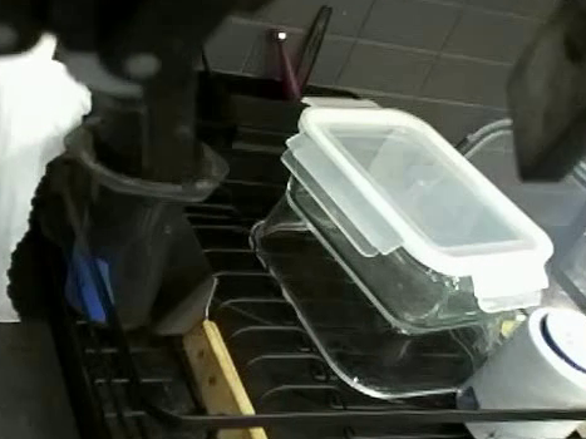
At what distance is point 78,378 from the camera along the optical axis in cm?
48.5

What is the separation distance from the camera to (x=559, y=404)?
0.559 meters

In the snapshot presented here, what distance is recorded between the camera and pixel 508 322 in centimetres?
58.5

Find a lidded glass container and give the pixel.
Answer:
(412, 202)

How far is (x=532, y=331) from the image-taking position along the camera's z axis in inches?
22.34

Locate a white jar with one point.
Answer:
[545, 380]
